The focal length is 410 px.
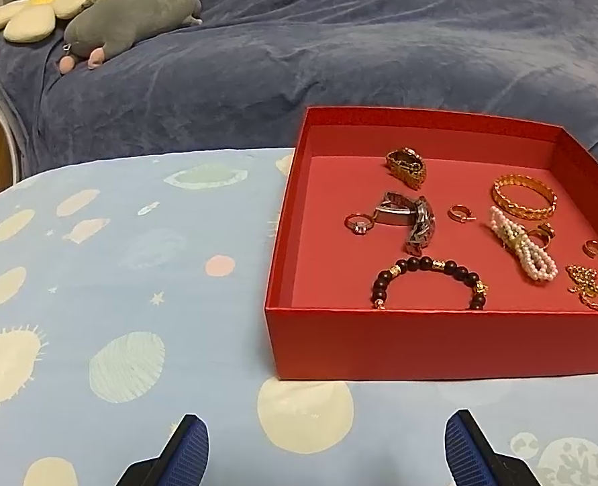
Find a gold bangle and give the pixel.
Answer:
(524, 197)

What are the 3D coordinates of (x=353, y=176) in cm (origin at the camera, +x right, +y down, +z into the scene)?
(4.5, -5.7, 34.5)

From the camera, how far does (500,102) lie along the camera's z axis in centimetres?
71.5

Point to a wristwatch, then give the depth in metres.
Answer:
(411, 214), 0.281 metres

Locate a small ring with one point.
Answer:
(357, 225)

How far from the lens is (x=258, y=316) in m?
0.23

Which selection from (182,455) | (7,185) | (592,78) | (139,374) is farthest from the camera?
(7,185)

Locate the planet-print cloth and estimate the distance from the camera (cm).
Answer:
(71, 336), 22.8 cm

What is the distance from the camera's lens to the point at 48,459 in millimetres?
162

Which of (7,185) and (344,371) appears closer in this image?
(344,371)

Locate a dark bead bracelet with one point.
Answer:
[427, 282]

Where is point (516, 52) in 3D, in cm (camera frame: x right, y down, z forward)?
(46.2, -44.7, 76.6)

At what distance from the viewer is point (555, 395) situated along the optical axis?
0.17m

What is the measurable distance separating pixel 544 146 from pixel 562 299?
0.613 feet

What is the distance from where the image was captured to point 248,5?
3.670 feet

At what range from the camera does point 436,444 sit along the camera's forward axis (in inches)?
6.31

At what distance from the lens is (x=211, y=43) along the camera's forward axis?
0.86 metres

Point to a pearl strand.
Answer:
(524, 251)

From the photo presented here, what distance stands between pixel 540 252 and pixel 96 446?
284 mm

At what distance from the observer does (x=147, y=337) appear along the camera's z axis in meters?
0.22

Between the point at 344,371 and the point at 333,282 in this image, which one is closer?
the point at 344,371

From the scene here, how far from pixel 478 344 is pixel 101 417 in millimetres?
187

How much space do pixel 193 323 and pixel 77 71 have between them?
3.269ft
